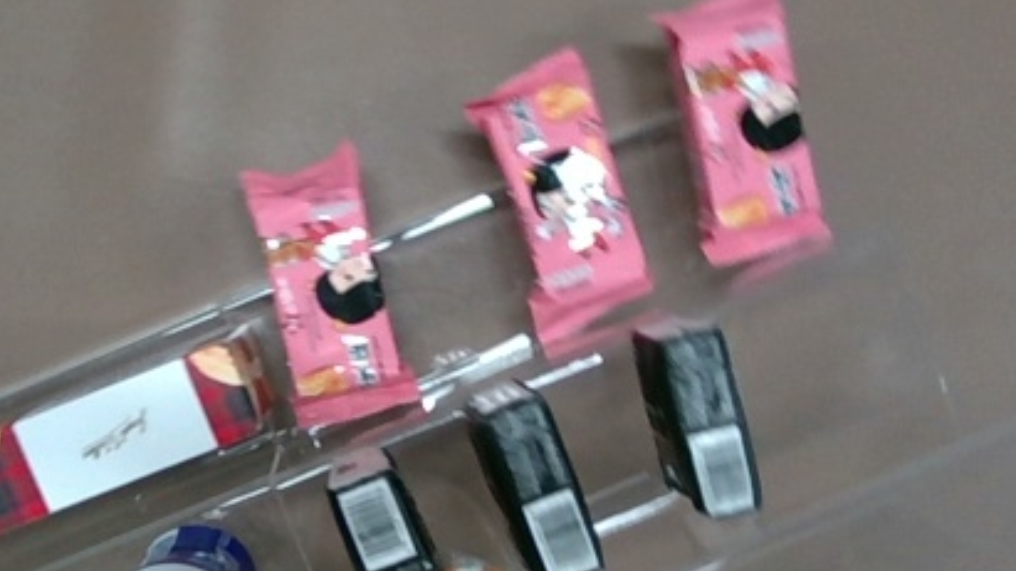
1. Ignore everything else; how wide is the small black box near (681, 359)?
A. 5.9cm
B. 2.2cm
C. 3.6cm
C
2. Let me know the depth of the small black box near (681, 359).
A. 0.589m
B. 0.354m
B
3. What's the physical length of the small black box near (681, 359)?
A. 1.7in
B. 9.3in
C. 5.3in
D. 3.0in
D
